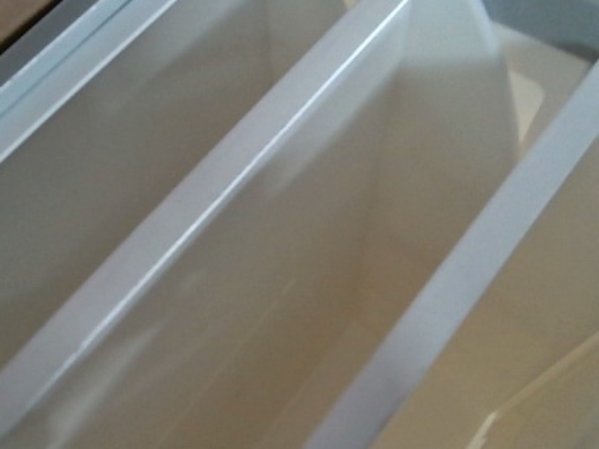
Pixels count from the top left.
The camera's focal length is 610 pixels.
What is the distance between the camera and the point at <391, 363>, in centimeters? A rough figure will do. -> 14
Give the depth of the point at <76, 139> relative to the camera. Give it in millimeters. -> 195
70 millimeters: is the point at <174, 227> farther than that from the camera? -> Yep
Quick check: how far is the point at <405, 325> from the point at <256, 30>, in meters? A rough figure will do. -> 0.15
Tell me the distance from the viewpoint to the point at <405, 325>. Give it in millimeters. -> 143
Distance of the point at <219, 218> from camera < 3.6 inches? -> Nope
